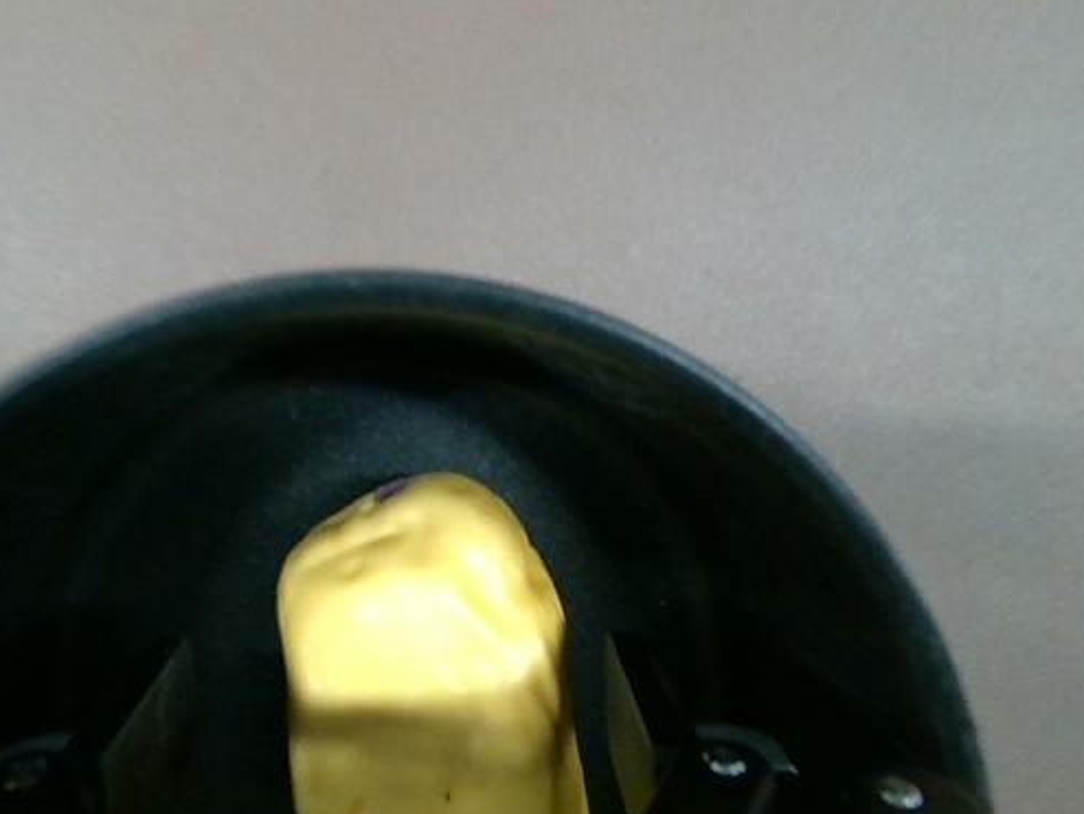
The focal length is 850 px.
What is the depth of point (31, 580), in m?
0.171
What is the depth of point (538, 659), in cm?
15.4
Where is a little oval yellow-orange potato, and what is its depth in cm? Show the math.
Pixel: (428, 690)
Endpoints: (287, 693), (567, 668)
Size in the image = √((567 − 287)² + (693 − 668)²) = 281 px
Physical size ≈ 5.2 cm
Distance from the camera = focal length × physical size / size in the image = 850 × 5.2 / 281 = 15.7 cm
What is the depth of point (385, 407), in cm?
19.7
